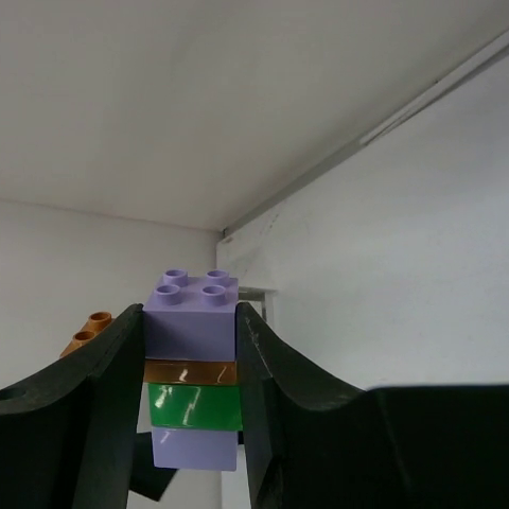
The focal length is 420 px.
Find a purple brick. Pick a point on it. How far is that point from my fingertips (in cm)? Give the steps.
Where the fingertips would meet: pixel (192, 311), depth ~ 14.9 cm
Purple brick: pixel (198, 450), depth ~ 15.6 cm
Forward = object depth - fingertip depth = 15.6 - 14.9 = 0.7 cm
Right of the fingertips ~ 0.2 cm
Down from the fingertips ~ 5.3 cm
Straight-line distance = sqrt(forward**2 + right**2 + down**2) = sqrt(0.7**2 + 0.2**2 + 5.3**2) = 5.3 cm
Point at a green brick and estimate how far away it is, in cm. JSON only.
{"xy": [198, 407], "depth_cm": 14.9}
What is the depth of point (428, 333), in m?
0.404
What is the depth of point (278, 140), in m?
0.555
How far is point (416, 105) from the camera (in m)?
0.453
